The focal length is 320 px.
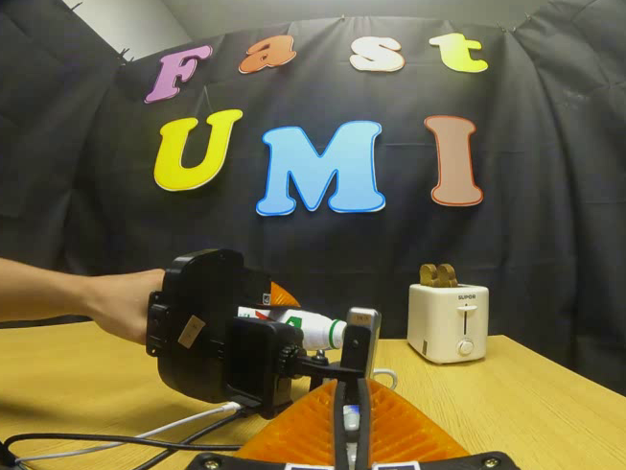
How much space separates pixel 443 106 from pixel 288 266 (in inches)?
28.62

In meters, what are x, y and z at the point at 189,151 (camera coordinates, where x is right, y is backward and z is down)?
(-0.412, -0.910, -0.315)

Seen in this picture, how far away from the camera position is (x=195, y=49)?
1.064m

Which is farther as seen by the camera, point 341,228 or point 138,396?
point 341,228

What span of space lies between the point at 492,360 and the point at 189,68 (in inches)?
59.54

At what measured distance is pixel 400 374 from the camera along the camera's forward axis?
1.512 feet

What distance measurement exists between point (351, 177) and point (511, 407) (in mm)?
715

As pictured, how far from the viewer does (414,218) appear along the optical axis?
777 millimetres

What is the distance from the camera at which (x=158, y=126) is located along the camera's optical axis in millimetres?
957

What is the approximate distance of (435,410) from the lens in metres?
0.302

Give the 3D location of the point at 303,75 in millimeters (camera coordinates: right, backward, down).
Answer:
(-48, -937, -641)

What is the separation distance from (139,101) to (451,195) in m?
1.257

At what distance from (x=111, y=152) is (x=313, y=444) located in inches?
49.77

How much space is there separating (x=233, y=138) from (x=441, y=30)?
37.76 inches

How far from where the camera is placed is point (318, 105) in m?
0.891

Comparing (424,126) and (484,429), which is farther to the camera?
(424,126)

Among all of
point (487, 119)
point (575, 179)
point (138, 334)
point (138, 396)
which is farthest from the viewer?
point (487, 119)

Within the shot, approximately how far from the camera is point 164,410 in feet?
0.949

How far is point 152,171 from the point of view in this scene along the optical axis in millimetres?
908

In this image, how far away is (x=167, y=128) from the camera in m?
0.947

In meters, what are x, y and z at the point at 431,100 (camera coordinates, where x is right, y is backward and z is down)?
(0.362, -0.819, -0.491)

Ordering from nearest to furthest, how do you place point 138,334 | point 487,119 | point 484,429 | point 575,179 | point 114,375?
point 138,334, point 484,429, point 114,375, point 575,179, point 487,119

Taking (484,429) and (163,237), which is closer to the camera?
(484,429)
